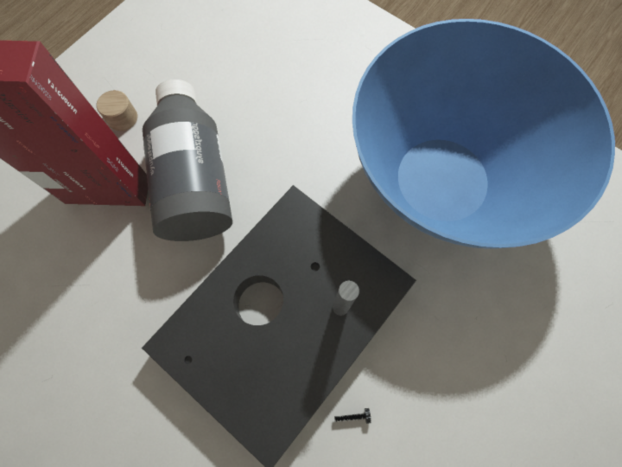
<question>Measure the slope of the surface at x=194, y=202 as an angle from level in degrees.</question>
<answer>17</answer>
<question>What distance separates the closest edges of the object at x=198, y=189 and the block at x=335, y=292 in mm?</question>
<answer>14</answer>
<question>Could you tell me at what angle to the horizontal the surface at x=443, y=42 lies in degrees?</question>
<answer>69</answer>
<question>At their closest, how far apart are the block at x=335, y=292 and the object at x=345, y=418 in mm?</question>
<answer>12</answer>
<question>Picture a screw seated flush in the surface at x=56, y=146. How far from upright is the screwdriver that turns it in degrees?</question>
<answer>90</answer>
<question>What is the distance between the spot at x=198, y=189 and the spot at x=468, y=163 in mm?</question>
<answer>215</answer>
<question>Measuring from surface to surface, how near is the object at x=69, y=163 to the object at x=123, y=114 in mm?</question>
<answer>43</answer>
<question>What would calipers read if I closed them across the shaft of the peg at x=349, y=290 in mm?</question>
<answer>11</answer>
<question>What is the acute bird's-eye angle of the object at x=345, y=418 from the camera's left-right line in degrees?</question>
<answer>5</answer>
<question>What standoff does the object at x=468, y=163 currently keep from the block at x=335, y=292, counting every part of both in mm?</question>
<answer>30</answer>
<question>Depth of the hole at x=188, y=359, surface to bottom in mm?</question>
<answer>3</answer>
